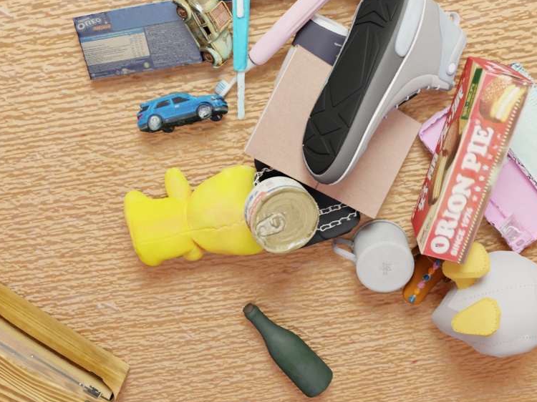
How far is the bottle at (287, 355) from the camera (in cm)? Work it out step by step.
Endpoints: (243, 307), (325, 389)
Physical span ≈ 17.4 cm
Span in the image = √((325 − 243)² + (389 − 307)²) = 116 px
Focal length ≈ 660 px
Distance = focal length × physical span ÷ span in the image = 660 × 17.4 ÷ 116 = 99.0 cm
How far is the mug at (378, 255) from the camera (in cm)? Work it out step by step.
Endpoints: (358, 228), (406, 284)
Physical span ≈ 10.3 cm
Span in the image = √((406 − 358)² + (284 − 228)²) = 74 px
Distance = focal length × physical span ÷ span in the image = 660 × 10.3 ÷ 74 = 91.9 cm
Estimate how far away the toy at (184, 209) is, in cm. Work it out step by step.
Endpoints: (124, 215), (244, 215)
Physical span ≈ 16.2 cm
Span in the image = 244 − 124 = 120 px
Distance = focal length × physical span ÷ span in the image = 660 × 16.2 ÷ 120 = 89.1 cm
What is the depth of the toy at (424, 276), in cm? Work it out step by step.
Endpoints: (433, 257), (415, 304)
Physical span ≈ 6.9 cm
Span in the image = √((433 − 415)² + (304 − 257)²) = 50 px
Distance = focal length × physical span ÷ span in the image = 660 × 6.9 ÷ 50 = 91.1 cm
